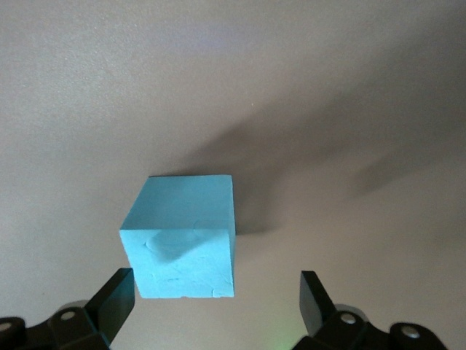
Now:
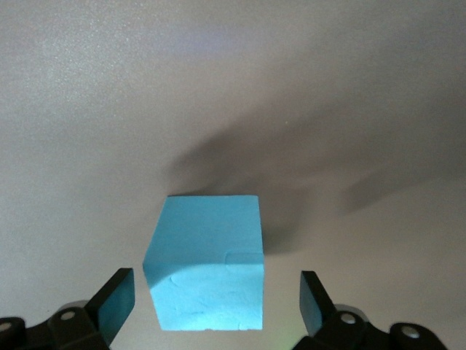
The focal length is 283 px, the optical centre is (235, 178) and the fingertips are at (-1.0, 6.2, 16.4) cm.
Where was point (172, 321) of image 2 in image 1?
[151, 289]
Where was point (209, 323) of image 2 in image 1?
[184, 290]
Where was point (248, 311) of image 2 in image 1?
[219, 278]
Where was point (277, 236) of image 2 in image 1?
[253, 216]
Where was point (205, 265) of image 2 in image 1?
[175, 231]
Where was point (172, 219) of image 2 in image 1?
[150, 194]
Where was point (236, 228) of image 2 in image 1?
[207, 201]
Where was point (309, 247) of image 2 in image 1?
[289, 229]
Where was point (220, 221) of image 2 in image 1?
[193, 196]
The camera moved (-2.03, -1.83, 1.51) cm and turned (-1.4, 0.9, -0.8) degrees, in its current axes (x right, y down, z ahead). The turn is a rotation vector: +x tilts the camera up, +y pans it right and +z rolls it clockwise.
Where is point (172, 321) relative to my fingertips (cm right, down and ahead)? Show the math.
In image 1: (151, 289)
Lens distortion: small
Without the rotation = (151, 289) rotated by (1.4, -0.9, 0.8) degrees = (145, 280)
Parallax in y = 280 - 321 = -41 px
Pixels from centre = 280 - 178 = 102 px
Depth = (focal length · move down - pixels from centre · move ahead) / parallax = (283 · (-1.83) - 102 · 1.51) / (-41) = (-517.89 - 154.02) / (-41) = -671.91 / (-41) = 16.4 cm
Right of the camera = (x - centre x) · depth / focal length = (172 - 235) · 16.4 / 283 = -3.7 cm
Down from the camera = (y - centre y) · depth / focal length = (321 - 178) · 16.4 / 283 = 8.3 cm
Offset = (right, down, depth) - fingertips = (-3.7, 8.3, 16.4) - (-1.0, 6.2, 16.4) = (-2.7, 2.1, 0.0) cm
Is that point where the fingertips would close? no
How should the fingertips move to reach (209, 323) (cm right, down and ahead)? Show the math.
In image 1: (184, 290)
Lens distortion: small
Without the rotation = (184, 290) rotated by (1.4, -0.9, 0.8) degrees = (178, 282)
Parallax in y = 282 - 323 = -41 px
Pixels from centre = 282 - 178 = 104 px
Depth = (focal length · move down - pixels from centre · move ahead) / parallax = (283 · (-1.83) - 104 · 1.51) / (-41) = (-517.89 - 157.04) / (-41) = -674.93 / (-41) = 16.5 cm
Right of the camera = (x - centre x) · depth / focal length = (209 - 235) · 16.5 / 283 = -1.5 cm
Down from the camera = (y - centre y) · depth / focal length = (323 - 178) · 16.5 / 283 = 8.5 cm
Offset = (right, down, depth) - fingertips = (-1.5, 8.5, 16.5) - (-1.0, 6.2, 16.4) = (-0.5, 2.3, 0.1) cm
Is that point where the fingertips would close? no
